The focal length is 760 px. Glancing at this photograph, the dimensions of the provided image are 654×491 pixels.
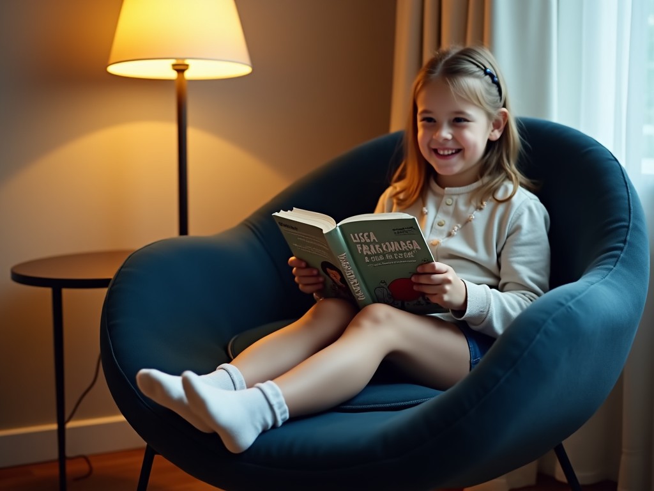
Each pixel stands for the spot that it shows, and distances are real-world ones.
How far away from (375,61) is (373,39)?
0.22 feet

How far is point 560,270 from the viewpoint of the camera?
4.75 feet

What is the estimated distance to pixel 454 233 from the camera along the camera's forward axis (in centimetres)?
149

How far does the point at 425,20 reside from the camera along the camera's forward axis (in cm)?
202

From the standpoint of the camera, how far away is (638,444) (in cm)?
167

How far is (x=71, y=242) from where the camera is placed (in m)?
2.05

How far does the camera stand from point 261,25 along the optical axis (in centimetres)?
221

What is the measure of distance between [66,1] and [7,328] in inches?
34.2

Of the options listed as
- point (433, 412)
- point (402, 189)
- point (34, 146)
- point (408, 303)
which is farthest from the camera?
point (34, 146)

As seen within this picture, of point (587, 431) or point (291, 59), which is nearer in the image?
point (587, 431)

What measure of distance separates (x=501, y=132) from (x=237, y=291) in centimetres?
63

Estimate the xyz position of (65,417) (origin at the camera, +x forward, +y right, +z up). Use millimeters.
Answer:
(2070, -715, -469)

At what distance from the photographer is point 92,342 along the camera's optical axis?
6.89ft

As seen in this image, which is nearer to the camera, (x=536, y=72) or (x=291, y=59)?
(x=536, y=72)

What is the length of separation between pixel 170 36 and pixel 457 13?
72 centimetres

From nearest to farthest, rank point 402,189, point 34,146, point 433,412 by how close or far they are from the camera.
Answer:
point 433,412 < point 402,189 < point 34,146

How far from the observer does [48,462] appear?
6.71 ft

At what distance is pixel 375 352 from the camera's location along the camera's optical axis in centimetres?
120

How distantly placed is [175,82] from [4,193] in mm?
529

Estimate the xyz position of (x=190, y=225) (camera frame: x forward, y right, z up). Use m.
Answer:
(2.20, -0.40, 0.06)

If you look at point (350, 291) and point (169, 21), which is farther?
point (169, 21)

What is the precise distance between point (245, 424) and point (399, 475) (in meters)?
0.22

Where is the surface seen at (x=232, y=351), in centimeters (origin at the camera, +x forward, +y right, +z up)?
(139, -17, -20)
